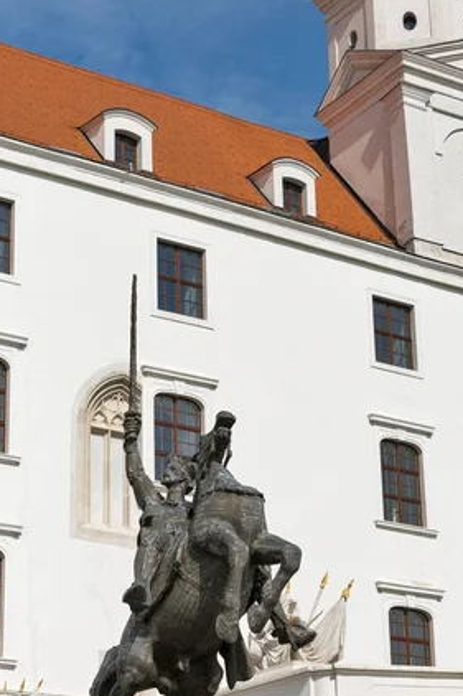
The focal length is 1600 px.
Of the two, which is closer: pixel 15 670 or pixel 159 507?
pixel 159 507

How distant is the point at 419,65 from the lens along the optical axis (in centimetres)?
3512

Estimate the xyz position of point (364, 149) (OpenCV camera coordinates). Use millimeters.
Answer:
(3008, -4476, 35993)

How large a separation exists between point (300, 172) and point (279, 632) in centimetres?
2382

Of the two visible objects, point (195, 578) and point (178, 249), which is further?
point (178, 249)

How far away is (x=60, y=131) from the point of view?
1219 inches

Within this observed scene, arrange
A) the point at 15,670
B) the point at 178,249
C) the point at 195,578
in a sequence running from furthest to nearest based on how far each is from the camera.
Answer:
the point at 178,249
the point at 15,670
the point at 195,578

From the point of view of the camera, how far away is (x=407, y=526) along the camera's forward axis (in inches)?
1207

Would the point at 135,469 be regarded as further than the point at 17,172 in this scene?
No

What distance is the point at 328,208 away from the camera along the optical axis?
34111 mm

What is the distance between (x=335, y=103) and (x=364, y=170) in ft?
6.73

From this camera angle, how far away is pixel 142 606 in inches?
384

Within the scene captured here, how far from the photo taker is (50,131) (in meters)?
30.8

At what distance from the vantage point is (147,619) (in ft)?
32.2

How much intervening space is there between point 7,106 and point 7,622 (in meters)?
10.4

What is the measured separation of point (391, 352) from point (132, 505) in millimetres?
6989

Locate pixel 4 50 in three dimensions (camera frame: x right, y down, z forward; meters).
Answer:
(-4.81, -6.29, 33.82)

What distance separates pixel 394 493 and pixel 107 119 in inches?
359

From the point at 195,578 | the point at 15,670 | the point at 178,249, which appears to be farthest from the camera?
the point at 178,249

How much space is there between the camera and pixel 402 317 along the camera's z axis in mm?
32903

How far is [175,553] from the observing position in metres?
9.86

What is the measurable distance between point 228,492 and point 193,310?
20223 millimetres

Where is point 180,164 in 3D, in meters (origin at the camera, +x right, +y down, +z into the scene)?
(-1.04, -3.74, 32.50)
